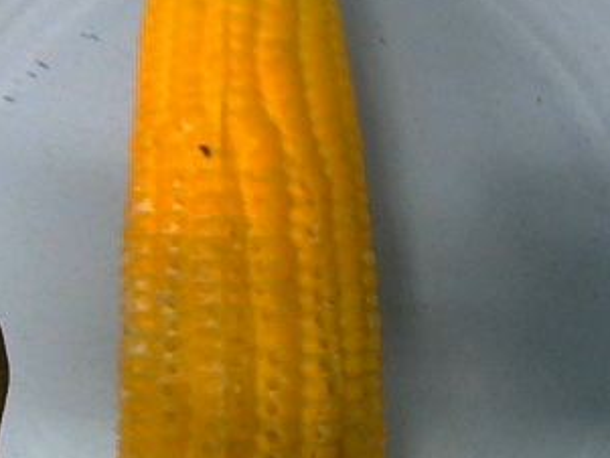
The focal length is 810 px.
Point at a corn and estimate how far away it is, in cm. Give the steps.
Position in the image: (250, 422)
Edge pixels: (124, 278), (373, 278)
Span in pixels = 373 - 124 = 249 px
True span ≈ 4.4 cm
Distance = focal length * true span / span in pixels = 810 * 4.4 / 249 = 14.3 cm
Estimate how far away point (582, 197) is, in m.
0.175
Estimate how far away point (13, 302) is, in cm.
18.0
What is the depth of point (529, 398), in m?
0.172
